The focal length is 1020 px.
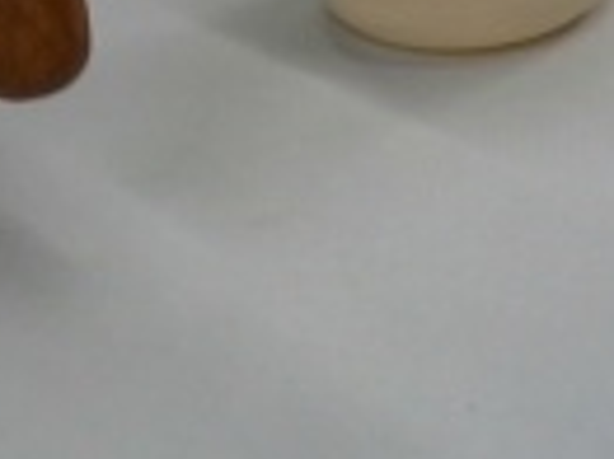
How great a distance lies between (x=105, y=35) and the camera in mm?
366

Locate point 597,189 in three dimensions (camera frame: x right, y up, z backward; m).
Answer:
(0.074, 0.010, -0.252)

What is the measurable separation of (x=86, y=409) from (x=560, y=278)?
0.106 meters

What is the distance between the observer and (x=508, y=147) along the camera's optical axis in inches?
10.75

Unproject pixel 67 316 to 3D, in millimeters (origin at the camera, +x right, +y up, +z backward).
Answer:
(-55, -20, -243)

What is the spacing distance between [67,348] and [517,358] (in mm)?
99

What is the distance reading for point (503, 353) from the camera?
8.36 inches

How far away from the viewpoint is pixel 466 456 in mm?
193

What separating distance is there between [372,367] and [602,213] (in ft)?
0.239

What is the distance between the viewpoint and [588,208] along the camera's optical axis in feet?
0.810

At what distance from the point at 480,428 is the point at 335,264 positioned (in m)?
0.062

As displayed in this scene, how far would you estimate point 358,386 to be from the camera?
0.694 feet

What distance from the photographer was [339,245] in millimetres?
249

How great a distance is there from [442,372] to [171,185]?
104 mm

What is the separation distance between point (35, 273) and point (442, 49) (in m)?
0.141

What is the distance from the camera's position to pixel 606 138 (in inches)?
10.60

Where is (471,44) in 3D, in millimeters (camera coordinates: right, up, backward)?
(52, 58, -311)

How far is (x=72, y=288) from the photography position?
25.1cm
